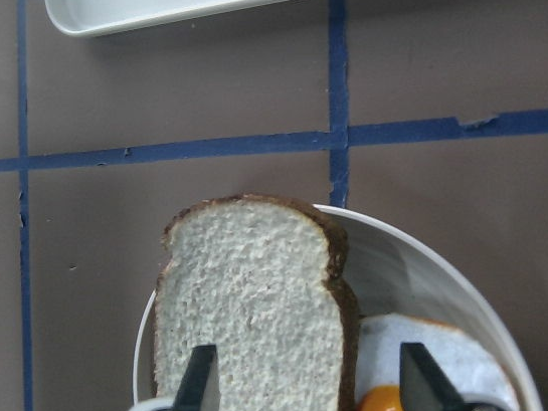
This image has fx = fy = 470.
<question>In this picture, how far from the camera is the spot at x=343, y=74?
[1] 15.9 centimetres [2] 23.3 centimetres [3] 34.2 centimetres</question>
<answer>2</answer>
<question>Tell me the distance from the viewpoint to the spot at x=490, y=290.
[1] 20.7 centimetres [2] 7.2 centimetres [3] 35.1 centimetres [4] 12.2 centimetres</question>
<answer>1</answer>
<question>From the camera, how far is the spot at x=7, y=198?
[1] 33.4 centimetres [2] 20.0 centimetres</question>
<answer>1</answer>
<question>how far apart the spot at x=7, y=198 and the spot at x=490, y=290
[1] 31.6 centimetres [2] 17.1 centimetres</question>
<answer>1</answer>
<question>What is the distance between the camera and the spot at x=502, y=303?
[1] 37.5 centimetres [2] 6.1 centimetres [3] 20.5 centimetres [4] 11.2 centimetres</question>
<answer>3</answer>
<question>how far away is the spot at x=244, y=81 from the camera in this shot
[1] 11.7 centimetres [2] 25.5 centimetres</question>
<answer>2</answer>
